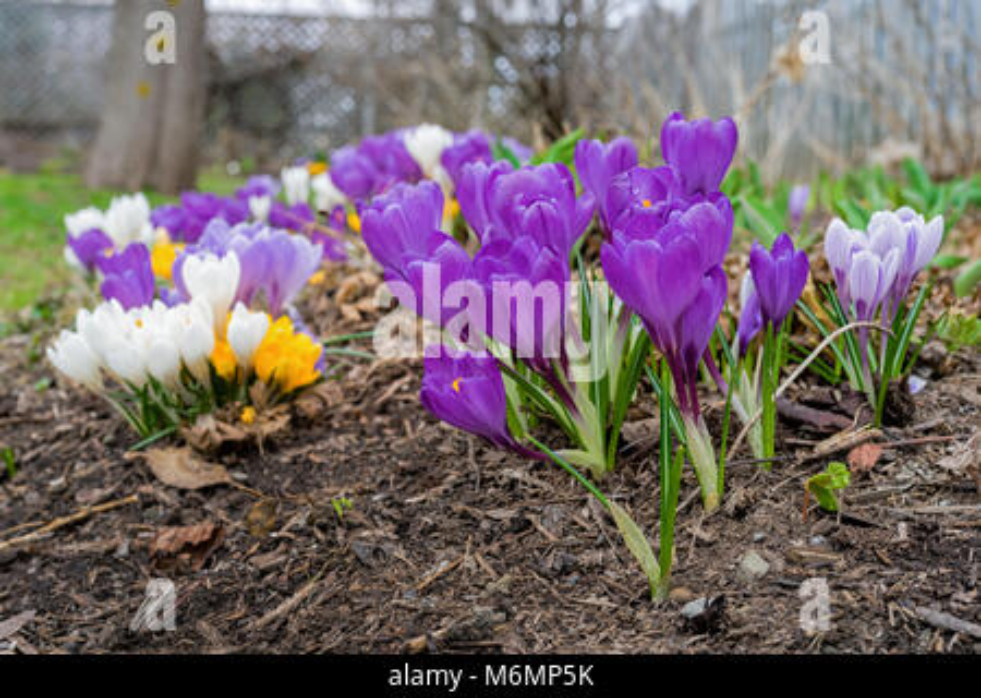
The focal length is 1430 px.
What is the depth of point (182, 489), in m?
0.687
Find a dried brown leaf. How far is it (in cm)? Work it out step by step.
Pixel: (184, 470)
Edge pixels: (142, 454), (229, 480)
Size in the image = sqrt((229 - 142)**2 + (480 - 454)**2) = 91 px
True size ~ 4.4 cm
Distance from the camera = focal length * true size / size in the image = 1430 * 4.4 / 91 = 69.1 cm
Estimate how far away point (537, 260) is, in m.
0.502
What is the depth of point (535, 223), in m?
0.520
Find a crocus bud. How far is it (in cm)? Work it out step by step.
Pixel: (779, 278)
Edge pixels: (777, 328), (781, 234)
Size in the image = sqrt((781 - 777)**2 + (328 - 234)**2) = 94 px
True size ~ 3.5 cm
Distance from the camera = focal length * true size / size in the image = 1430 * 3.5 / 94 = 53.2 cm
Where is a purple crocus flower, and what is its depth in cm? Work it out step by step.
Pixel: (674, 289)
Edge pixels: (670, 221), (687, 415)
Size in the image = sqrt((687 - 670)**2 + (415 - 221)**2) = 195 px
True size ~ 6.6 cm
Distance from the camera = focal length * true size / size in the image = 1430 * 6.6 / 195 = 48.4 cm
